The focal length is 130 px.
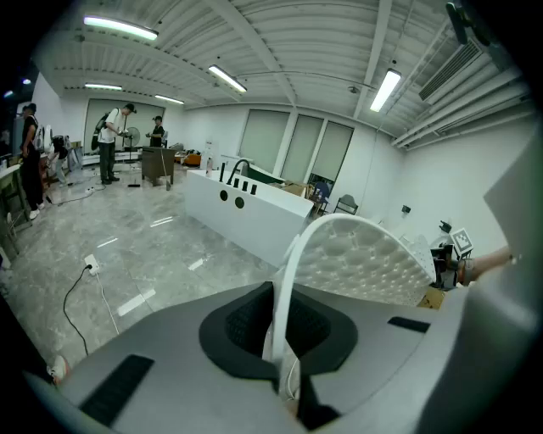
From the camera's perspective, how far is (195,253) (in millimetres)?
1039

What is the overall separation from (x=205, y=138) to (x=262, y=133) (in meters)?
2.69

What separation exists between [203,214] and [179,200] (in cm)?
83.5

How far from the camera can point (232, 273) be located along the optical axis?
98.8 centimetres

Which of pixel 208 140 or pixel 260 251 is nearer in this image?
pixel 260 251

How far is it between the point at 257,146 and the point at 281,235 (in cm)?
401.7

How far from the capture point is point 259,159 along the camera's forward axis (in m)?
4.17

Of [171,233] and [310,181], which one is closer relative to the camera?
[171,233]

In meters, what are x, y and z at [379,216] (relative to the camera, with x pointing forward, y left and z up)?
(2.573, -2.590, 0.058)

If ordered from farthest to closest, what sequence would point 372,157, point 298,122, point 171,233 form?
point 298,122, point 372,157, point 171,233

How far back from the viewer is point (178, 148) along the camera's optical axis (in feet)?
16.62

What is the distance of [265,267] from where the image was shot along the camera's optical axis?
3.784ft

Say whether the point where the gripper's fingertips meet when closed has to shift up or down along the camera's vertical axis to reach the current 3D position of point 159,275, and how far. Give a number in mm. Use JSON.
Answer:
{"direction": "down", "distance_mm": 358}

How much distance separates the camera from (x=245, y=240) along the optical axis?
1248mm

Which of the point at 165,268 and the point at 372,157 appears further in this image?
the point at 372,157

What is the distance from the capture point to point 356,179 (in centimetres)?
310.5

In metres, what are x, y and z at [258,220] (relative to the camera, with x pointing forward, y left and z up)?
(1.128, 0.122, -0.017)

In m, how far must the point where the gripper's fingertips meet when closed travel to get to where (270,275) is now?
1.07

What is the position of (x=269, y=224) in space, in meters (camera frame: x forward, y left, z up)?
(1.092, 0.024, -0.045)

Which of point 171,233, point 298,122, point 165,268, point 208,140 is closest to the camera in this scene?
point 165,268

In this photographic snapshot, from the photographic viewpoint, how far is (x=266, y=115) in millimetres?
3607

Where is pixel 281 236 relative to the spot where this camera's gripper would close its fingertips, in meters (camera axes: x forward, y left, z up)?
(0.966, -0.069, -0.092)

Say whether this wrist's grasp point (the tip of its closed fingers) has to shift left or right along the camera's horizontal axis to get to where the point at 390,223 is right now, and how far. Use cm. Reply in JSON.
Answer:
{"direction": "right", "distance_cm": 286.5}

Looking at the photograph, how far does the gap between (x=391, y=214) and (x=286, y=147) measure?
3481mm

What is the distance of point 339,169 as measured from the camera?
331.4 centimetres

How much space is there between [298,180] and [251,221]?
318.4 centimetres

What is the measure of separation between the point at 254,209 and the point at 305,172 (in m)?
3.19
